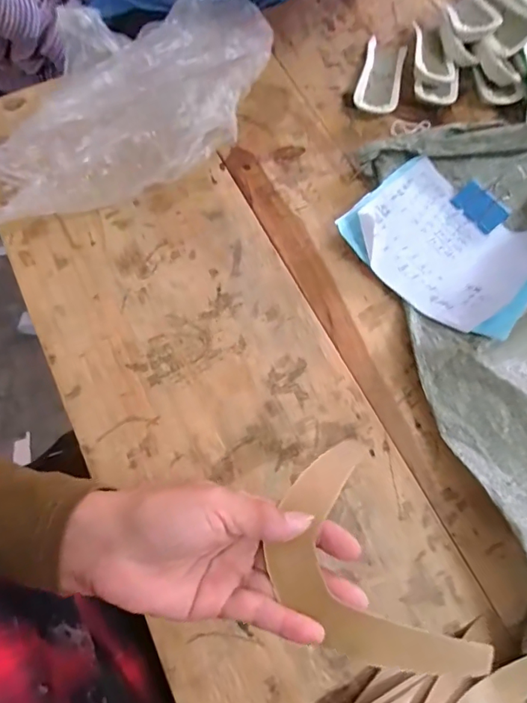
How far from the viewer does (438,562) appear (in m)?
0.348

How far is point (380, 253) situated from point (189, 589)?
325 millimetres

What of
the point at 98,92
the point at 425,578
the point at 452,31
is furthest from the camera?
the point at 452,31

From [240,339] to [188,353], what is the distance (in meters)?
0.049

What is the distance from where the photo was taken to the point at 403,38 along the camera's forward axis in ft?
1.773

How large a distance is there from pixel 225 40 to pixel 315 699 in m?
0.573

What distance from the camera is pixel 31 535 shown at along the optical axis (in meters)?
0.244

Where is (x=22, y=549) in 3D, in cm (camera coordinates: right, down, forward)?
(-13.3, 10.9, 24.5)

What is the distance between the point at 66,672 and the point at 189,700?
3.80 inches

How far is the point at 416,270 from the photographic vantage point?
1.394ft

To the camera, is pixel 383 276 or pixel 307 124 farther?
pixel 307 124

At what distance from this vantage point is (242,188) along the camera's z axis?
0.468 metres

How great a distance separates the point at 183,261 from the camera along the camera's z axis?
17.05 inches

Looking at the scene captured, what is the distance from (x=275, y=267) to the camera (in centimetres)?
43.6

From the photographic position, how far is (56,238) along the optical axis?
0.436 meters

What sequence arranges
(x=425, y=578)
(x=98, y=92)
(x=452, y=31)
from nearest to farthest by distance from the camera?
1. (x=425, y=578)
2. (x=98, y=92)
3. (x=452, y=31)

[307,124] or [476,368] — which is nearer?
[476,368]

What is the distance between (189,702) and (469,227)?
1.553 feet

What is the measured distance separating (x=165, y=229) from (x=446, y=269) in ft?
0.910

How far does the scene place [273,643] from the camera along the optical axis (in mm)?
328

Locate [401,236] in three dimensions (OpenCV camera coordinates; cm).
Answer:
(13.5, -11.3, 43.4)

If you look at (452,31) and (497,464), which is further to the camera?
(452,31)

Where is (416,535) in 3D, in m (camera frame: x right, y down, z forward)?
(0.122, 0.147, 0.354)
